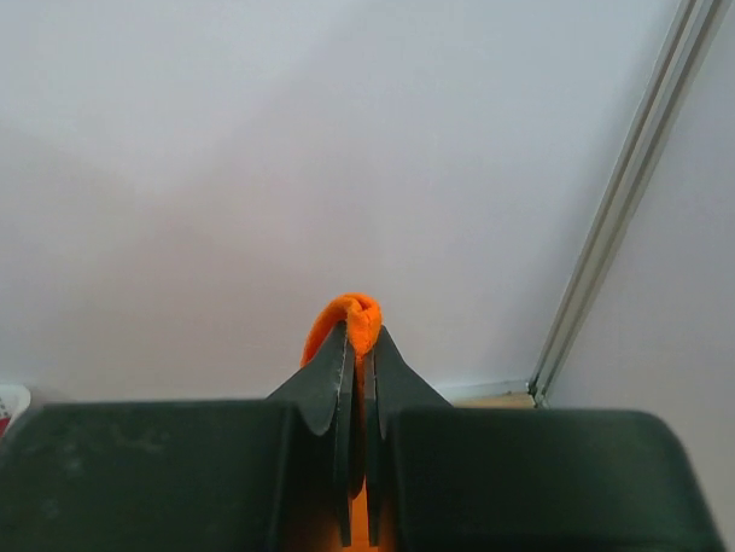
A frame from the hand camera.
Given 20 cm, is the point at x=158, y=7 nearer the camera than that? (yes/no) No
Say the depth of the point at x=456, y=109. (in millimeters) Approximately 507 mm
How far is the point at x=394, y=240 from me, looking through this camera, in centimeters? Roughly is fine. Approximately 61 cm
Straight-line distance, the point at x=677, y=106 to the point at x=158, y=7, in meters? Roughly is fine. Approximately 0.52 m
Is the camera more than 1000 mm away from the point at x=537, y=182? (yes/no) No
